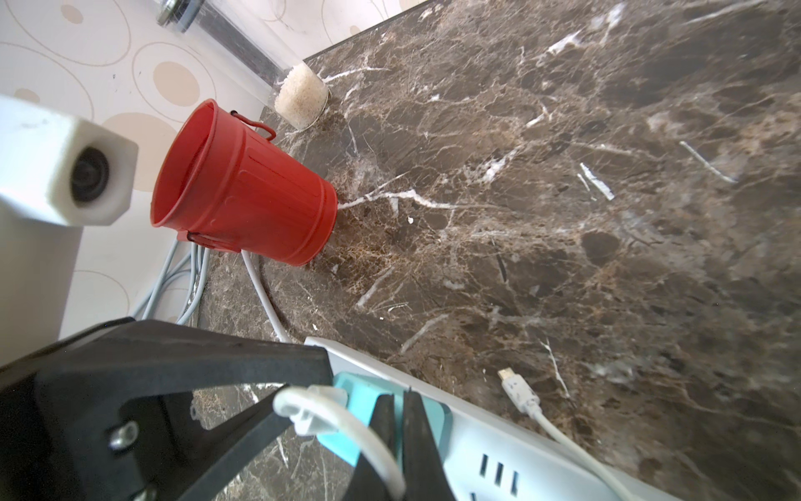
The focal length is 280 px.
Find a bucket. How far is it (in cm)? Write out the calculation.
Position in the image: (243, 187)
Edges: (222, 250), (272, 144)
Size in the image = sqrt((272 - 222)**2 + (250 - 144)**2) = 117 px
Real size ~ 8.9 cm
Distance = focal length * real size / size in the image = 280 * 8.9 / 117 = 21.3 cm
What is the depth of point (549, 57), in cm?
19.1
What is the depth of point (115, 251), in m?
0.402
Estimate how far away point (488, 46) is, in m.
0.225
